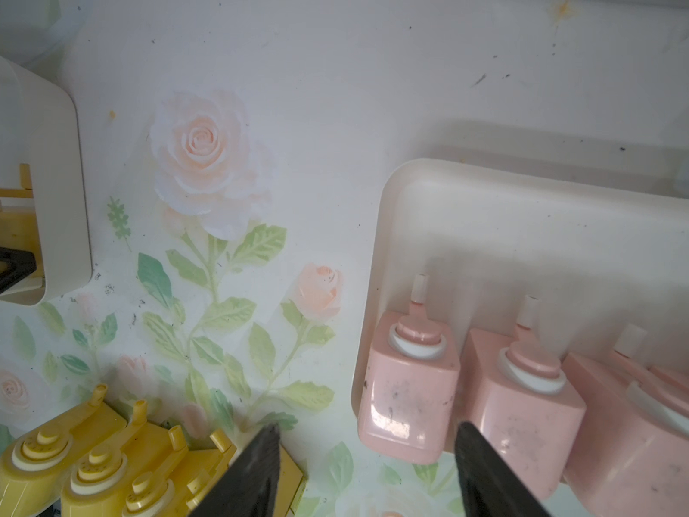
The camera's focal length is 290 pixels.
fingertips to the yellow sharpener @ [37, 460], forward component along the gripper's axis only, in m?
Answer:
0.087m
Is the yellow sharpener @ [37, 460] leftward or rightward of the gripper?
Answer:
left
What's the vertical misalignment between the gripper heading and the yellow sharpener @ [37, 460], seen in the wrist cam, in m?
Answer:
down 0.155m
